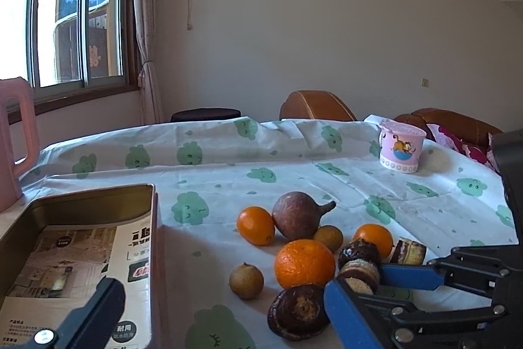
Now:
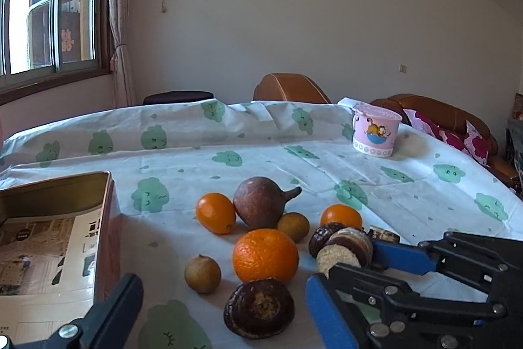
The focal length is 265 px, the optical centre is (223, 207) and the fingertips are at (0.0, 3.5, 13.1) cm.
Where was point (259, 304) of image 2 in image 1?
[300, 307]
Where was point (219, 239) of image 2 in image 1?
[259, 250]
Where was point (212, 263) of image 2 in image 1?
[255, 270]
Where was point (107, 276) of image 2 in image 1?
[157, 282]
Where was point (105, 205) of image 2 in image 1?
[153, 216]
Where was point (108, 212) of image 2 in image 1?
[156, 223]
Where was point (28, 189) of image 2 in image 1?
[69, 197]
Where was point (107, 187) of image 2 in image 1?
[153, 199]
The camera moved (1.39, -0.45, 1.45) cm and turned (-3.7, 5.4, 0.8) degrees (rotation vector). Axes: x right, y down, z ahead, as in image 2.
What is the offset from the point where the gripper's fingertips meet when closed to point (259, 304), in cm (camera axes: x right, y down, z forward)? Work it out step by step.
Match in image 1: (300, 307)
Lens distortion: too large to triangulate
Depth by eye ≈ 14.3 cm
Right of the camera ≈ 2.0 cm
Down from the camera ≈ 5.5 cm
Offset = (right, down, depth) - fingertips = (2.0, 5.5, 14.3) - (0.0, 3.5, 13.1) = (2.0, 2.0, 1.2) cm
Would closing now pinch that exact spot? no
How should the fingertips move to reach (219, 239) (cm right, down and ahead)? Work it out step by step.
Match in image 1: (259, 250)
Lens distortion: small
With the camera's turn undone = (259, 250) rotated by (3.7, -5.4, -0.8) degrees = (234, 232)
Shift in x = 234 - 219 = 15 px
Pixels from centre = 234 - 223 = 11 px
Depth = (focal length · move right - pixels from centre · move ahead) / shift = (265 · 1.39 - 11 · 1.45) / 15 = (368.35 - 15.95) / 15 = 352.4 / 15 = 23.5 cm
Right of the camera = (x - centre x) · depth / focal length = (219 - 223) · 23.5 / 265 = -0.4 cm
Down from the camera = (y - centre y) · depth / focal length = (239 - 207) · 23.5 / 265 = 2.8 cm
Offset = (right, down, depth) - fingertips = (-0.4, 2.8, 23.5) - (0.0, 3.5, 13.1) = (-0.4, -0.7, 10.4) cm
Would closing now pinch that exact spot? no
